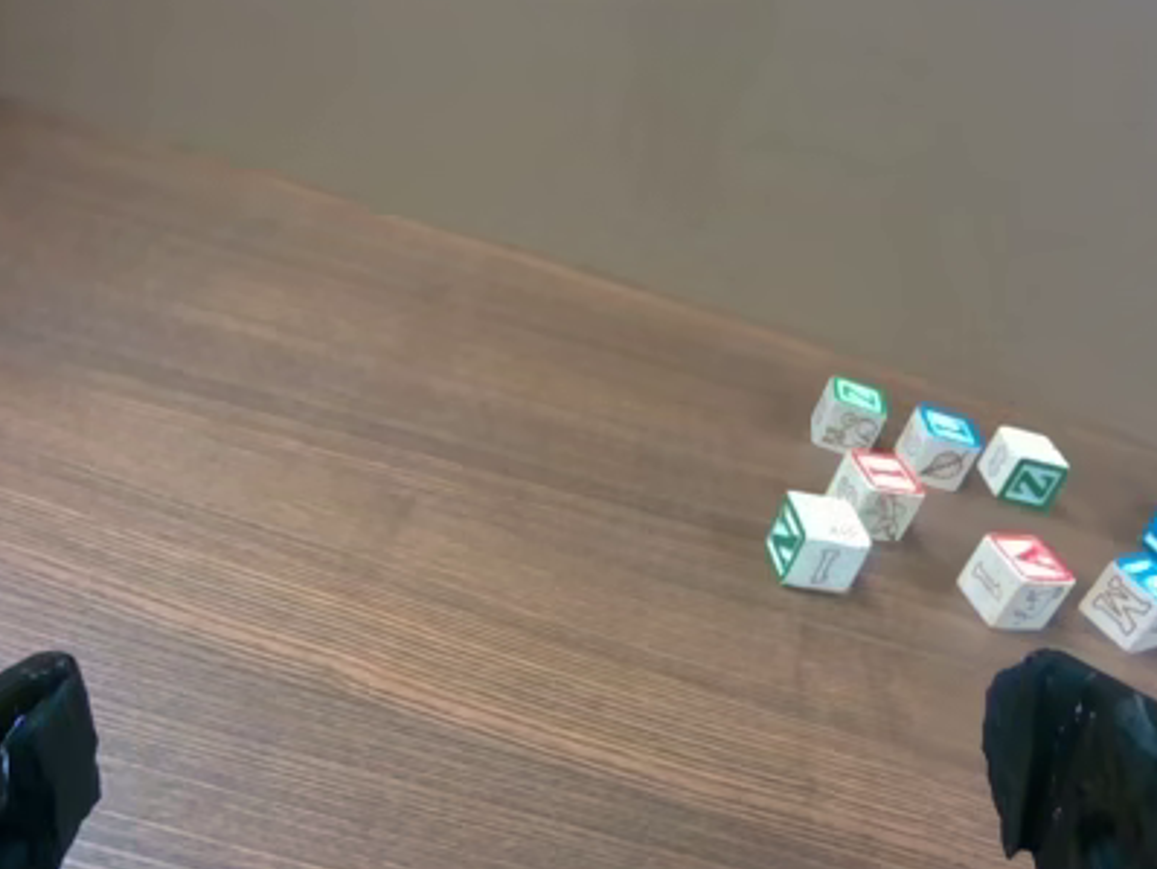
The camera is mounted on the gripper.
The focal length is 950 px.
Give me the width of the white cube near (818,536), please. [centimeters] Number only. 4.0
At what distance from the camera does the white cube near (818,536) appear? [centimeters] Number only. 38.8
